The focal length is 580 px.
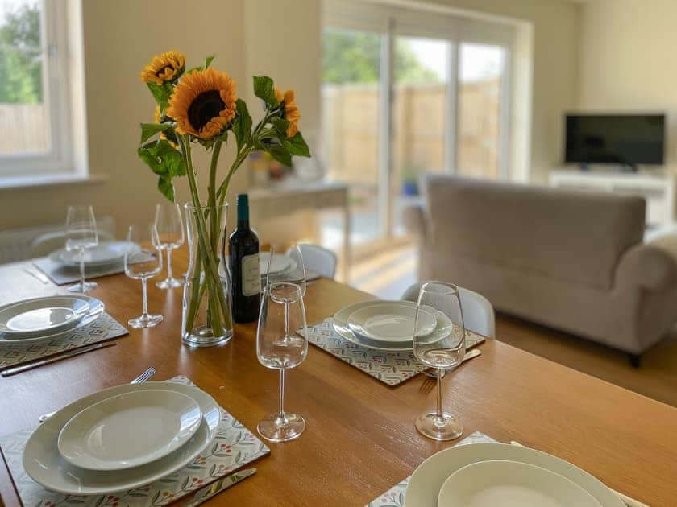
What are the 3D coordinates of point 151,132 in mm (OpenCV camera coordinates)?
(-366, -238, 1145)

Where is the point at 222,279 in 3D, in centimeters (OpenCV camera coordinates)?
(-25, 6, 125)

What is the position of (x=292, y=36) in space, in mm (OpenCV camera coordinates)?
(-320, -1499, 4031)

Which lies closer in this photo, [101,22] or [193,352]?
[193,352]

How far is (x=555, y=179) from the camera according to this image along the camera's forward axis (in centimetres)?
641

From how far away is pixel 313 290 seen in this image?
1.66m

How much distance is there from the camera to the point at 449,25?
5.53 m

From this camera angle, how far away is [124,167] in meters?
3.18

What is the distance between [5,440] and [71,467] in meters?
0.18

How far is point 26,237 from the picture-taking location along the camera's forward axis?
9.20ft

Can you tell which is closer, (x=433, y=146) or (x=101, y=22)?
(x=101, y=22)

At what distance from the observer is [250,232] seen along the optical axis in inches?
53.1

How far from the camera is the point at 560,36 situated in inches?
253

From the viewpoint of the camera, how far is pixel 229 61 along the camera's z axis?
350cm

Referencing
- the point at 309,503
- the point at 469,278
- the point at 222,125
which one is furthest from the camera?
the point at 469,278

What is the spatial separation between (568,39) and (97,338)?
6627 mm

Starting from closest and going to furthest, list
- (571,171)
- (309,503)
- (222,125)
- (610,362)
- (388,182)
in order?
(309,503), (222,125), (610,362), (388,182), (571,171)

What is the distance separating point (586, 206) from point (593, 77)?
4595mm

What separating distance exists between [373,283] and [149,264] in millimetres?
3014

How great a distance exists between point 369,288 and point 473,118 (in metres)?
2.72

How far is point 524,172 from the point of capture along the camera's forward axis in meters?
6.40

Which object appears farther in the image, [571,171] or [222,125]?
[571,171]

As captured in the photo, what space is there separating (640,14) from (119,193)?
5744 millimetres
